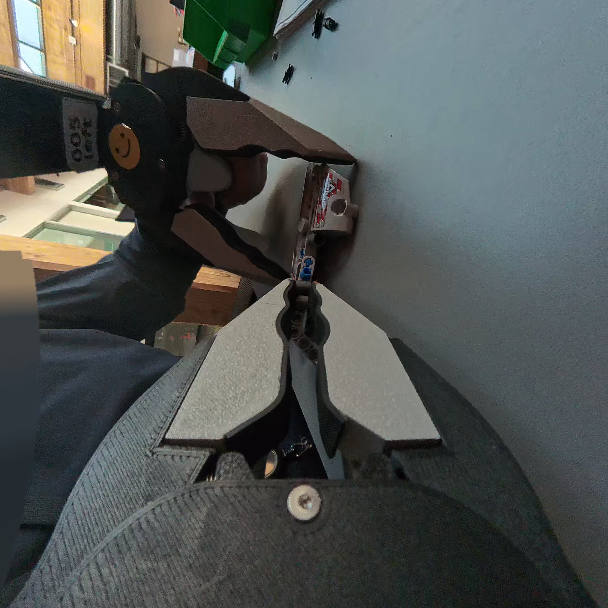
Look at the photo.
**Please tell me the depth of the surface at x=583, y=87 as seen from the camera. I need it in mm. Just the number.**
70

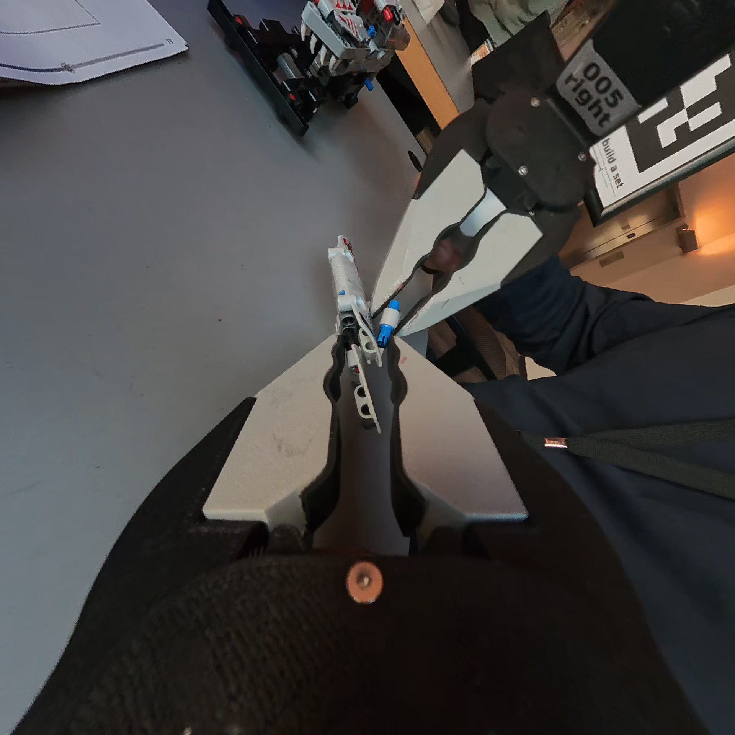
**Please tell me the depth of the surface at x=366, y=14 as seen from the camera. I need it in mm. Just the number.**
239

